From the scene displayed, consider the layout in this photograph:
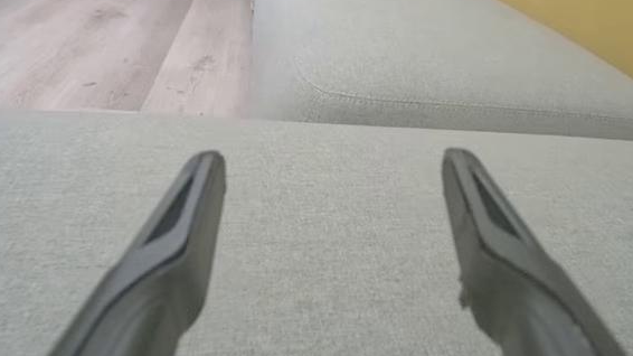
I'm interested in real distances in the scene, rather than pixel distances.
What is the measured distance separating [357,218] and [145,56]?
4.635ft

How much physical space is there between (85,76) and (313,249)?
1284 millimetres

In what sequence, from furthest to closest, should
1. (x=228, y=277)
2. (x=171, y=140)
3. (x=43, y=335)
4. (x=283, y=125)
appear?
(x=283, y=125), (x=171, y=140), (x=228, y=277), (x=43, y=335)

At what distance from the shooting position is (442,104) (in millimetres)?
638

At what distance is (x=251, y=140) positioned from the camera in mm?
405

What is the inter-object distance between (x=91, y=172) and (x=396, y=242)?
187 mm

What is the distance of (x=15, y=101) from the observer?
1.233 m

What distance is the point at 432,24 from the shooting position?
2.710 ft

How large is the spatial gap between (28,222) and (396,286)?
189 millimetres

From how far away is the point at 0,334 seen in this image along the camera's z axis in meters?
0.225

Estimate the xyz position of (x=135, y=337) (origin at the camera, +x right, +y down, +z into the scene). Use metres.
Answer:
(-0.022, 0.020, 0.070)

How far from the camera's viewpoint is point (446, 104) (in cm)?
63.9

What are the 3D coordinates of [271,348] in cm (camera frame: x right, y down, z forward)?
(-1.9, 7.0, 23.3)

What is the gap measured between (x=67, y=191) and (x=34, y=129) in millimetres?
107

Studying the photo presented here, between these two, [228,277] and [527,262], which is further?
[228,277]

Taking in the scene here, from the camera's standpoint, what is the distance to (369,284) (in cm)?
27.0

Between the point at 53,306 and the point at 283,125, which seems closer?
the point at 53,306

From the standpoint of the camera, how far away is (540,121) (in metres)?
0.658

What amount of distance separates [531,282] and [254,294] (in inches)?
7.67

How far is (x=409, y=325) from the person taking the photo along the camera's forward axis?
250 mm

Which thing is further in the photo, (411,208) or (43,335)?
(411,208)

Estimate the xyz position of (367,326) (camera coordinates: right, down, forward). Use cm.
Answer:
(2.3, 6.5, 24.8)

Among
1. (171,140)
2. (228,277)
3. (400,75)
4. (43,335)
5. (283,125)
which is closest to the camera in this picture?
(43,335)
